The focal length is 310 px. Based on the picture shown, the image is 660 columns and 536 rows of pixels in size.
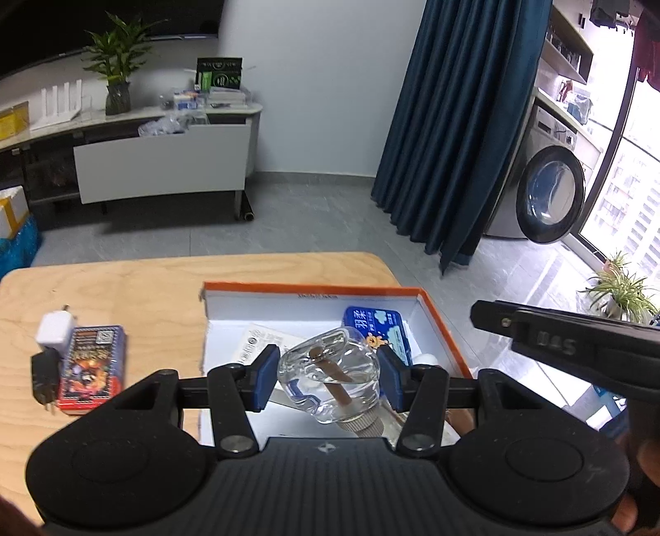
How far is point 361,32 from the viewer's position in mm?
1092

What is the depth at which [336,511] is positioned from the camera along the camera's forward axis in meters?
0.04

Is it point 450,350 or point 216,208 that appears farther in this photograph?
point 216,208

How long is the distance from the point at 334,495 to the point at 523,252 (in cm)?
197.5

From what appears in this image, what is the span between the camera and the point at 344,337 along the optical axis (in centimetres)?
14.6

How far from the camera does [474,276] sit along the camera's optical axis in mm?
1241

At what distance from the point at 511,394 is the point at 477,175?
1092mm

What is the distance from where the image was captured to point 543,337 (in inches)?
3.74

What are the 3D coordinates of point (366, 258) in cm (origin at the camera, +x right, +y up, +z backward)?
(5.4, 3.5, -44.3)

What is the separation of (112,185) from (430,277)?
120.9 centimetres

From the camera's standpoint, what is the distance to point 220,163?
91.9 centimetres

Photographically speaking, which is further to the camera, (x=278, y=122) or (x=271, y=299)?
(x=278, y=122)

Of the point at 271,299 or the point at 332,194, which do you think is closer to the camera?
the point at 271,299

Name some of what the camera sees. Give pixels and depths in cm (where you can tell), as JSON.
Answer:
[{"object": "black plug", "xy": [43, 377]}, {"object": "paper leaflet", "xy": [255, 346]}, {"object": "white charger", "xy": [54, 330]}, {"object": "wooden table", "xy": [123, 288], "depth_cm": 30.3}, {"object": "orange-rimmed white box", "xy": [437, 318], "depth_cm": 29.9}, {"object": "clear glass bottle", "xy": [330, 372]}]

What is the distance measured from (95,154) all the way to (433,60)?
1354mm

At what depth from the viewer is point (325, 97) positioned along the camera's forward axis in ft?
4.28

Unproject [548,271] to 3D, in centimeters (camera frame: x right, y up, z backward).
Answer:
(130.9, 6.8, -149.8)

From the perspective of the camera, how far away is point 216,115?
0.88 m
